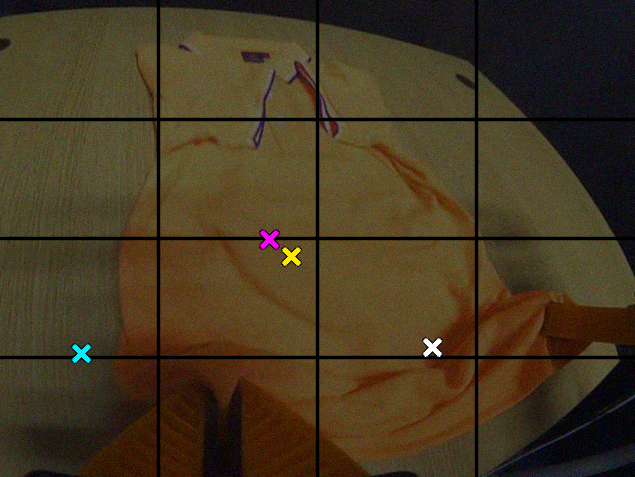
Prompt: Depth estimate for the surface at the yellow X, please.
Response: Around 27.4 cm.

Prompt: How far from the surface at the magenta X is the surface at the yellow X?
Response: The distance is about 2.1 cm.

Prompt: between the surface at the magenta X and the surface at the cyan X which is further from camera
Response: My answer is the surface at the magenta X.

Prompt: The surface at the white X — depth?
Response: It's 27.4 cm away.

